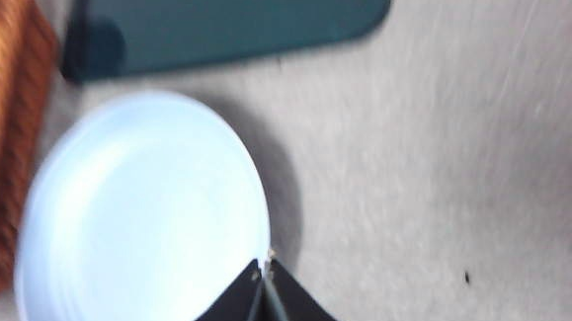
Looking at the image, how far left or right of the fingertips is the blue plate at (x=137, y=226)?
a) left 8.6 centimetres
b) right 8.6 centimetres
a
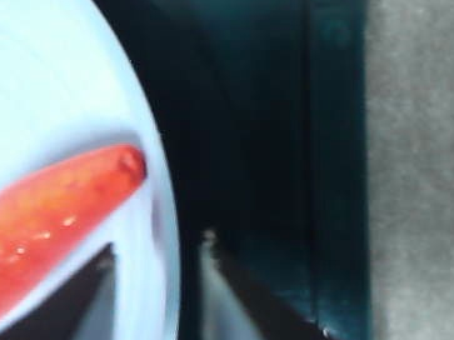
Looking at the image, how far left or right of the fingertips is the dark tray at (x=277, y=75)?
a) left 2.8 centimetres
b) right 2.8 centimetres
b
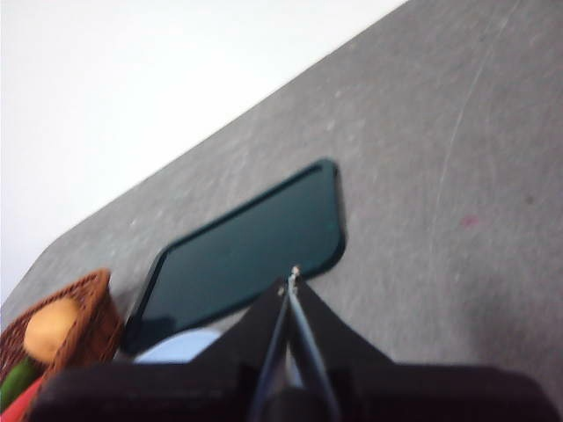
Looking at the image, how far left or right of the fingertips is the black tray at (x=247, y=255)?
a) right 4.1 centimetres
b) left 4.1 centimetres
b
